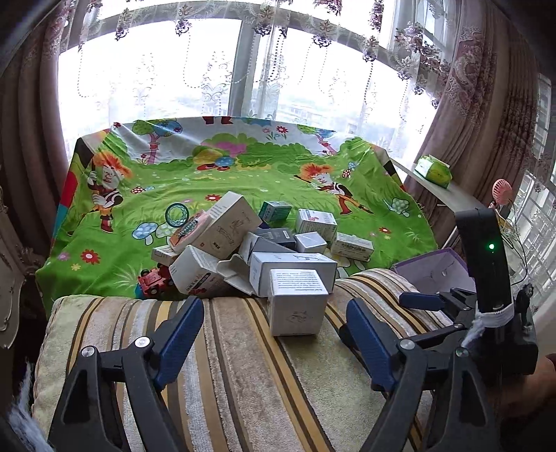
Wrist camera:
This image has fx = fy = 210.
3D dist the spot at pixel [395, 394] to the spot at pixel [390, 157] (m) = 0.933
est. distance the spot at pixel [377, 250] to the spot at pixel [177, 352] (m) = 0.411
the spot at pixel [177, 352] depth (m) = 0.076
viewer distance to the spot at pixel [390, 157] (m) = 0.758
estimated depth of the spot at pixel [415, 246] (m) = 0.436
measured depth of the spot at pixel [428, 116] (m) = 0.749
the spot at pixel [395, 394] depth estimate (m) = 0.045
